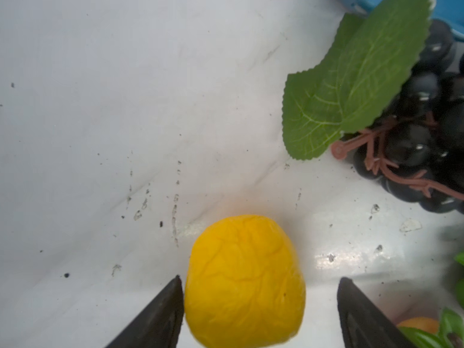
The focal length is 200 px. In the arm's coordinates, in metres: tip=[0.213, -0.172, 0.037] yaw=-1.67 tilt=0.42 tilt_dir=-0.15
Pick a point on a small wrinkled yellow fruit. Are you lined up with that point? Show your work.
Small wrinkled yellow fruit: at (244, 298)
Where the gripper would land: (261, 290)
Gap right in the image ≈ -0.007 m
Gap up in the image ≈ 0.008 m (measured in the arm's xy plane; from this camera angle, the point appears below the landing spot)
Image right, in the arm's axes = (cos(yaw), sin(yaw)) = (cos(-1.67), sin(-1.67)) = (-0.099, -0.995)
Image up, in the arm's axes = (-sin(yaw), cos(yaw)) = (0.995, -0.099)
Move = gap right · image right + gap up · image up = -0.007 · (-0.099, -0.995) + 0.008 · (0.995, -0.099) = (0.009, 0.006) m
New position = tip + move = (0.213, -0.172) + (0.009, 0.006) = (0.222, -0.166) m
Length of the move = √(0.009² + 0.006²) = 0.011 m
Lined up (within 0.02 m)? 0.011 < 0.02, so yes
